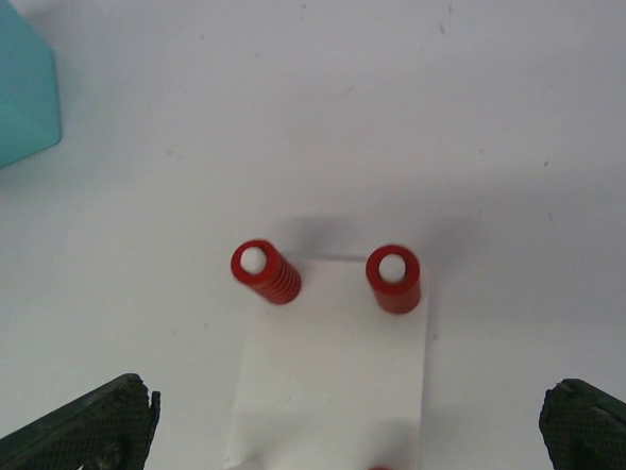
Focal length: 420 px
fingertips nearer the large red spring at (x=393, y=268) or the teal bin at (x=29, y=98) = The large red spring
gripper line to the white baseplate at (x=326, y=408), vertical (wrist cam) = 12.8 centimetres down
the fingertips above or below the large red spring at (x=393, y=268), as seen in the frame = Below
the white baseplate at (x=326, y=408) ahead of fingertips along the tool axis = 12.0 centimetres
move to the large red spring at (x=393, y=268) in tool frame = 2.7 centimetres to the right, then 3.3 centimetres down, then 12.8 centimetres forward
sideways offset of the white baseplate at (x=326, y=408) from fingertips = 1.0 centimetres to the left
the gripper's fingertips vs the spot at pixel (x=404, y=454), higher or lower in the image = Higher
